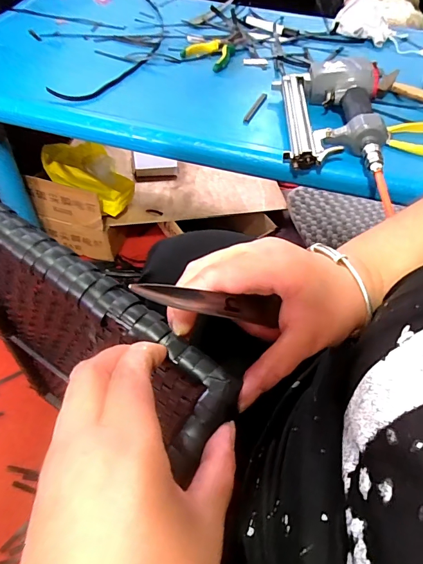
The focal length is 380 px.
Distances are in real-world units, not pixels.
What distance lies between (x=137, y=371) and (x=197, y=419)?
0.052 metres

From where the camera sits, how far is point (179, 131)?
0.587 metres

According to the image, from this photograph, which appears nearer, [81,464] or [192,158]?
[81,464]

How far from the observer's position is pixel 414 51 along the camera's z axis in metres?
0.813

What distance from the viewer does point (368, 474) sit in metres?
0.171

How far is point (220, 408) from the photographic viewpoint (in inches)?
8.16

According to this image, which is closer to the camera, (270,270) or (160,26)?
(270,270)

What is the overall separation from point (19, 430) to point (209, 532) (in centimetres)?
77.1

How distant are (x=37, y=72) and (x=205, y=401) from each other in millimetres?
707

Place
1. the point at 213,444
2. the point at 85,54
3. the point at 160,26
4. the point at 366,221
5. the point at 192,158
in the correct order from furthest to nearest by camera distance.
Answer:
the point at 366,221, the point at 160,26, the point at 85,54, the point at 192,158, the point at 213,444

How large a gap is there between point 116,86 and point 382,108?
0.470m

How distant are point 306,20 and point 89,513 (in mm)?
1061

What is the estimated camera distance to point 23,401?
2.683 feet

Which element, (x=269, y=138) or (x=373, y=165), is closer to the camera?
(x=373, y=165)

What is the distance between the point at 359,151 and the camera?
1.797ft

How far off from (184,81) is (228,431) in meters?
0.661

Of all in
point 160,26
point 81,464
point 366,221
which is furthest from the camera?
point 366,221

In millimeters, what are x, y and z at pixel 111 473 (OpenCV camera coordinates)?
(-34, 66, 131)

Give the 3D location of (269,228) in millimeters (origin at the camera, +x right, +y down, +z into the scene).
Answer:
(159, -147, 1036)

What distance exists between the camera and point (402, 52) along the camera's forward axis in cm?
81.5

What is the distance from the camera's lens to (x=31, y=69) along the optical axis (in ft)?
2.205

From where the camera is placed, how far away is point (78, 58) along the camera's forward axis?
73.5 cm

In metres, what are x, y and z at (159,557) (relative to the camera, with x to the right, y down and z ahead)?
(-0.017, 0.091, 0.125)
